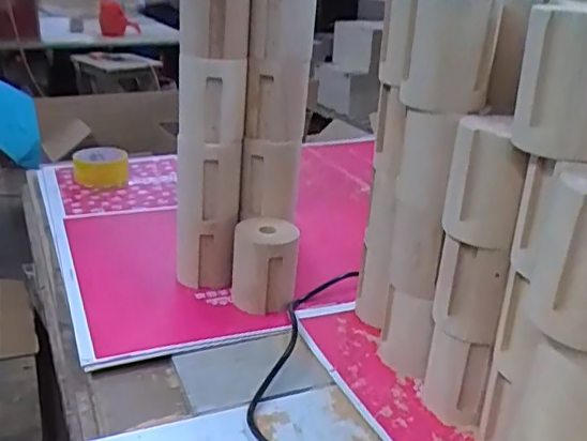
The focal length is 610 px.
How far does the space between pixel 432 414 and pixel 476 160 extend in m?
0.266

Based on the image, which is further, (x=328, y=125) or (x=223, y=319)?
(x=328, y=125)

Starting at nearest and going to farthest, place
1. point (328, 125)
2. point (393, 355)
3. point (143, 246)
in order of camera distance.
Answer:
point (393, 355) → point (143, 246) → point (328, 125)

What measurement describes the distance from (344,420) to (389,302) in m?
0.146

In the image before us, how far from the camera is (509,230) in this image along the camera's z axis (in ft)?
1.677

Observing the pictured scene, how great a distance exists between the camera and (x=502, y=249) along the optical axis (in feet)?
1.710

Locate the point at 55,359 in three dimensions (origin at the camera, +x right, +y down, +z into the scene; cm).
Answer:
(-27.8, 16.2, 70.7)

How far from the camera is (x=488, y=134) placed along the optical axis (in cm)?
50.7

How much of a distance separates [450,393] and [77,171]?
2.642 feet

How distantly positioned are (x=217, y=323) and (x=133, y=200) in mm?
455

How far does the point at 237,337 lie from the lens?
70.5 centimetres

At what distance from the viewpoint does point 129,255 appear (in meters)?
1.077

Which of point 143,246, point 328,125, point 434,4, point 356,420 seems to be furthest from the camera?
point 328,125

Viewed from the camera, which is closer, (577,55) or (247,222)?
(577,55)

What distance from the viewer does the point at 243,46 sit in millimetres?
805

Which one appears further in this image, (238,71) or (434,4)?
(238,71)

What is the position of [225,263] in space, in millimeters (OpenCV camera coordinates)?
(-90, 57, 796)

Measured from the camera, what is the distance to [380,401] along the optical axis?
24.73 inches

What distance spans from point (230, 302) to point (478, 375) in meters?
0.334

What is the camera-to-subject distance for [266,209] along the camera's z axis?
0.859 metres

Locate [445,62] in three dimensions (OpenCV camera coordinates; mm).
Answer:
(138, -144, 552)

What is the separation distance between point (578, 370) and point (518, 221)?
0.134m

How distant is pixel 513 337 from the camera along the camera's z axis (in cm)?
51.0
